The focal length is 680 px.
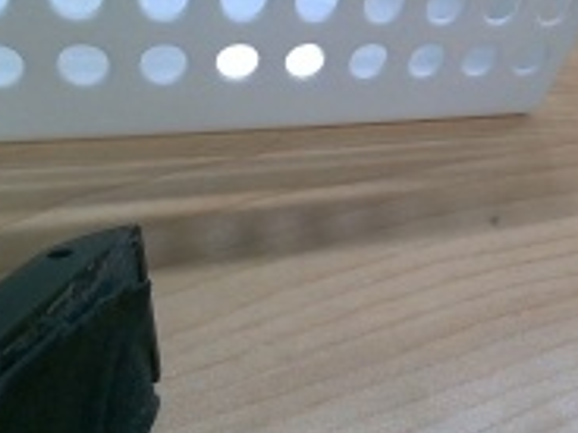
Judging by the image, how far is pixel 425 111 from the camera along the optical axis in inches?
6.96

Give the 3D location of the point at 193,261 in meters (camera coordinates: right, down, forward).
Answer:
(-0.018, 0.009, 0.140)

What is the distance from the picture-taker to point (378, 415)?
12.2cm

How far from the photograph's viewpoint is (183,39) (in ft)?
0.47

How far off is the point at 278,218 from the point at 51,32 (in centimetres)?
5.5

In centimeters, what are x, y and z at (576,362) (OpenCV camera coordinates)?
(6.0, 3.1, 13.4)

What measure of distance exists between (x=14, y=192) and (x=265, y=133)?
55mm

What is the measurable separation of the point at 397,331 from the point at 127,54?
3.02 inches

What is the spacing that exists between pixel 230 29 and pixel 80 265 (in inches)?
3.15

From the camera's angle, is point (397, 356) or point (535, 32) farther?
point (535, 32)

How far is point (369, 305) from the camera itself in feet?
0.45

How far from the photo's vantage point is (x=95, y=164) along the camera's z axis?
0.15 m

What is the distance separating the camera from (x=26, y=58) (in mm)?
141

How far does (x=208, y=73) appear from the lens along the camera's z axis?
5.98 inches

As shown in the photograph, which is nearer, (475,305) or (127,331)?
(127,331)

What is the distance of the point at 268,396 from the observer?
0.12 m

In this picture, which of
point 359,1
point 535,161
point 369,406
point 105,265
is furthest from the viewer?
point 535,161

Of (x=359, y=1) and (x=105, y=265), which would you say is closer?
(x=105, y=265)

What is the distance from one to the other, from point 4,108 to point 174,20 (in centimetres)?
3.9

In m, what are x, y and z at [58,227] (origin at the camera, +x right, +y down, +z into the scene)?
(-0.044, 0.002, 0.143)

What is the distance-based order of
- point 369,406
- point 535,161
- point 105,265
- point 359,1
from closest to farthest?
point 105,265 < point 369,406 < point 359,1 < point 535,161

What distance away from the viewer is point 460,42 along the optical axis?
159 mm
